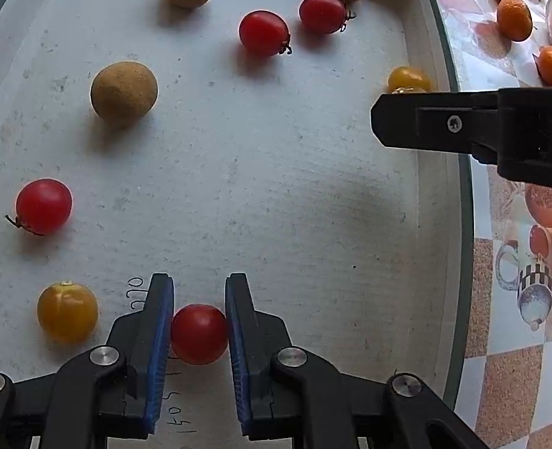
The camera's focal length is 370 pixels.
Distance of pixel column 379, row 189 from the lens? Tell me briefly.
Answer:
Roughly 16.7 cm from the viewpoint.
Along the viewing direction, how far away is pixel column 28, row 346? Tell me briefly.
Answer:
11.1 cm, roughly.
How far does pixel column 124, row 48 lie from the point of view of this shot? Answer in a sentence.
Answer:
Its depth is about 14.3 cm.
How far does the camera sit from pixel column 249, row 211? Answer in a sentence.
Answer:
Its depth is about 14.5 cm.
does the camera sit more than 7.2 cm from pixel column 34, row 53
Yes or no?
Answer:
yes
